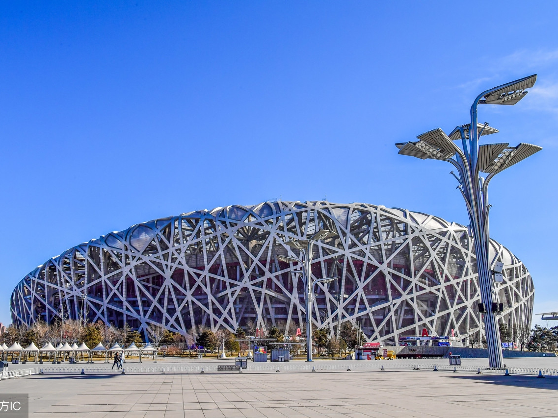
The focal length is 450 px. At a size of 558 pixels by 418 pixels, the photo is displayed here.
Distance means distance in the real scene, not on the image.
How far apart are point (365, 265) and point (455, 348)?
1684cm

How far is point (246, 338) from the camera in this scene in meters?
52.0

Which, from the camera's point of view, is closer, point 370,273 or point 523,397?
point 523,397

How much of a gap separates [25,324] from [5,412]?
249 feet

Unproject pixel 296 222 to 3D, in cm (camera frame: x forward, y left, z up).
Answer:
(6662, -252, -197)

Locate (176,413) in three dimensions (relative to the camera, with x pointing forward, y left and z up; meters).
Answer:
(11.00, 2.47, -4.96)

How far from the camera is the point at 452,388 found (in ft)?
55.3

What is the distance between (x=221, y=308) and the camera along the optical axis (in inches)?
2572

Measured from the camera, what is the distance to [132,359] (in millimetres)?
49083

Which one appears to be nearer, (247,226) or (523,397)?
(523,397)

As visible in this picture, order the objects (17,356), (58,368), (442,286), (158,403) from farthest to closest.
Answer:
1. (442,286)
2. (17,356)
3. (58,368)
4. (158,403)

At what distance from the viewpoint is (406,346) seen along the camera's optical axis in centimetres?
5384

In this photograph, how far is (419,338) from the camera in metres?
57.4

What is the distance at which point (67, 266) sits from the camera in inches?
3051

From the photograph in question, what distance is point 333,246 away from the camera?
67484mm

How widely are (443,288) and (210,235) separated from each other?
35525 millimetres

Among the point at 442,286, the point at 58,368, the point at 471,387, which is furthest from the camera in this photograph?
the point at 442,286

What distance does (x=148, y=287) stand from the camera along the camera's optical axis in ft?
233

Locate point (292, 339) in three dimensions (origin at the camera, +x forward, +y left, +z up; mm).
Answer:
(53335, -1615, -15328)

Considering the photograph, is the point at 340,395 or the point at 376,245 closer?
the point at 340,395

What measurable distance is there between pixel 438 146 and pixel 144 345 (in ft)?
140

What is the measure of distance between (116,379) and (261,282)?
4422cm

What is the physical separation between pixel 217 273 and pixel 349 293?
20123mm
